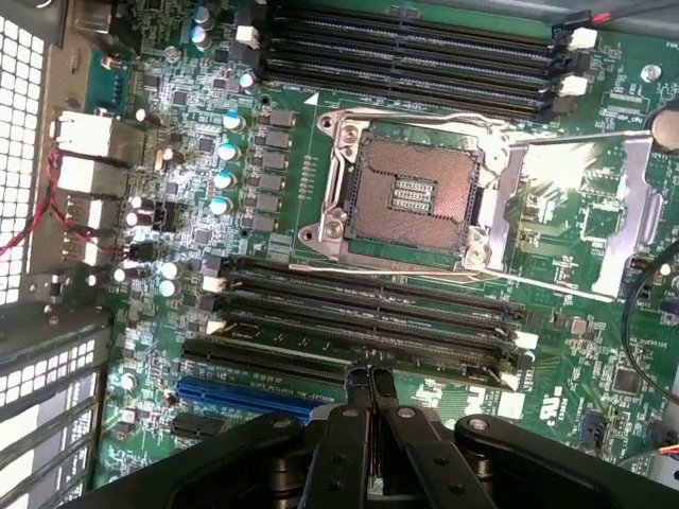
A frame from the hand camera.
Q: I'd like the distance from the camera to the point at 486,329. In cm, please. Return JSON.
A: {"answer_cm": 20.0}
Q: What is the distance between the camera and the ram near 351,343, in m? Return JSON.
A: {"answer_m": 0.205}
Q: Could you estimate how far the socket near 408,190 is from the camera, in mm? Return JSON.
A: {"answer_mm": 202}
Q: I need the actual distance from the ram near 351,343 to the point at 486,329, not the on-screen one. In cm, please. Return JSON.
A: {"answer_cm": 6.5}
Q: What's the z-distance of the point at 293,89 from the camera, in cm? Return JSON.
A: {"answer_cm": 20.3}
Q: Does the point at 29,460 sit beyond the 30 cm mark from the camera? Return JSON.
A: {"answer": false}
